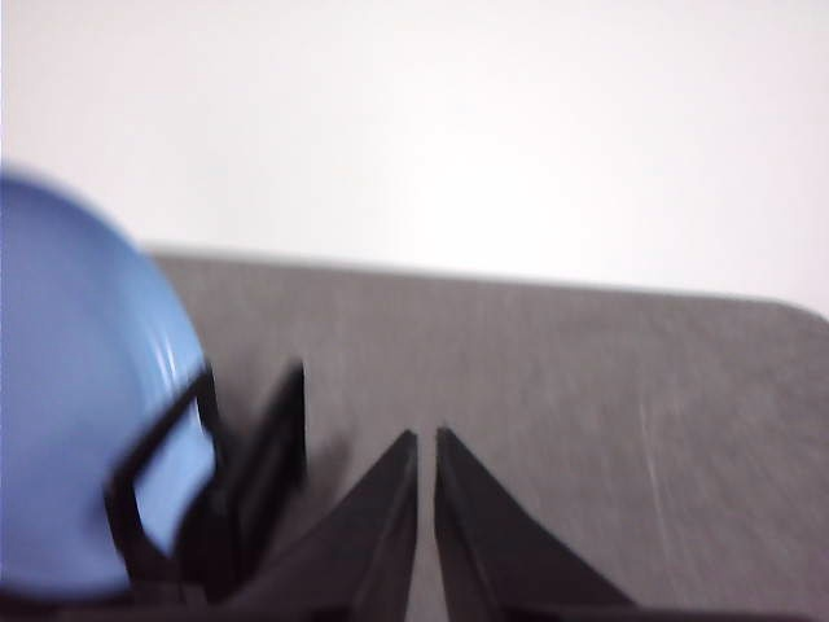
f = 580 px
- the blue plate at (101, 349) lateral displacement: 7.4 in left
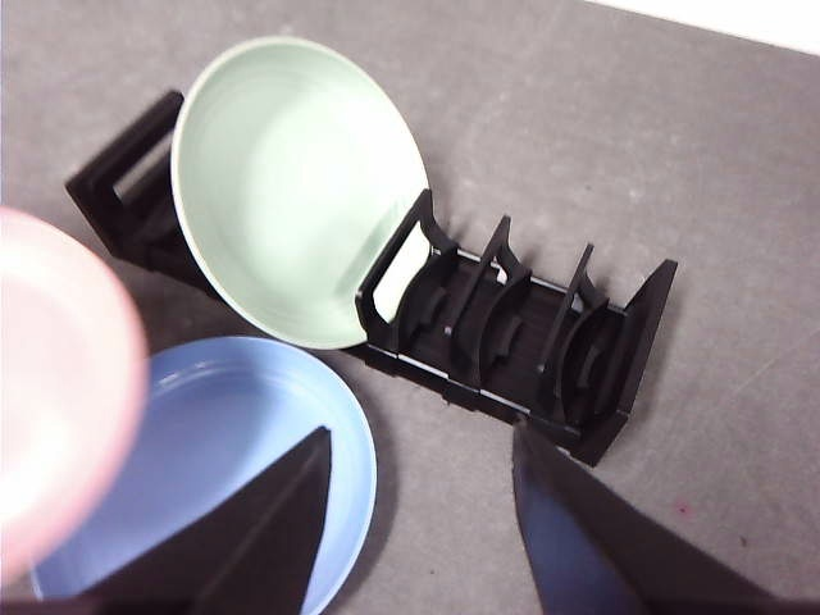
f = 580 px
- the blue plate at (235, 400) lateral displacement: 5.0 in left
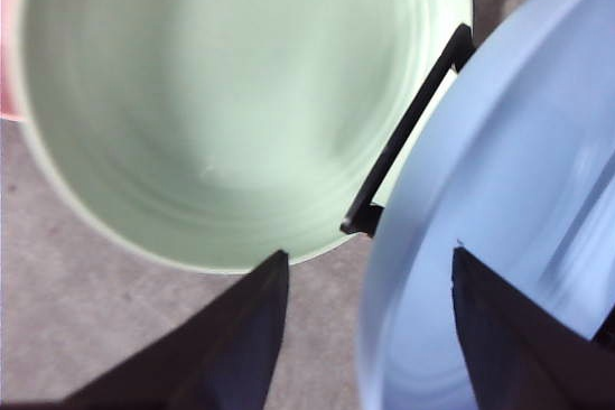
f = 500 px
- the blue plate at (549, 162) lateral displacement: 2.9 in right
